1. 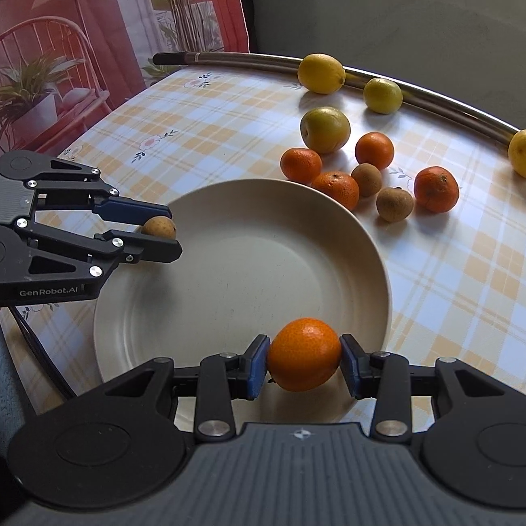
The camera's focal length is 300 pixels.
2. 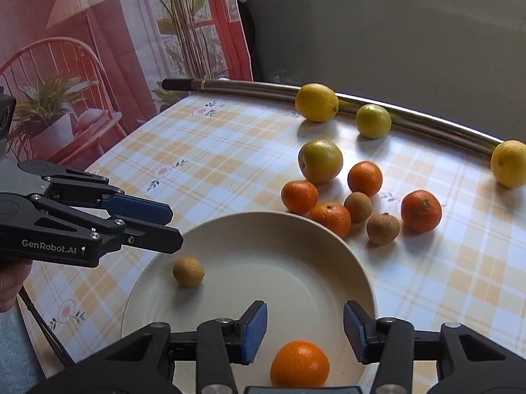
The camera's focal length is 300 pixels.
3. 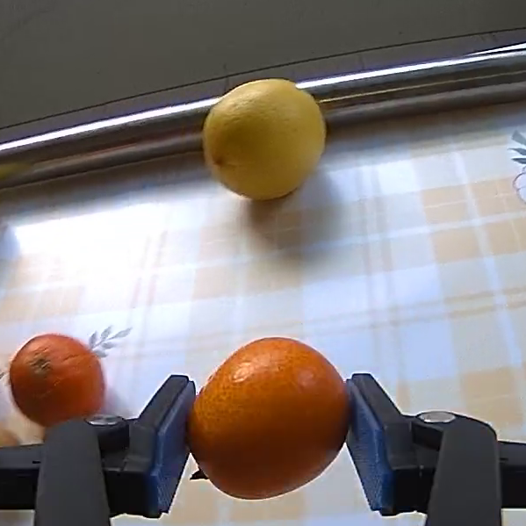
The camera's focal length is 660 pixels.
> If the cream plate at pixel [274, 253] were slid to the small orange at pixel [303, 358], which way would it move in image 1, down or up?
down
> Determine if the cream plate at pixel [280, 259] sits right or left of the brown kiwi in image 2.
left
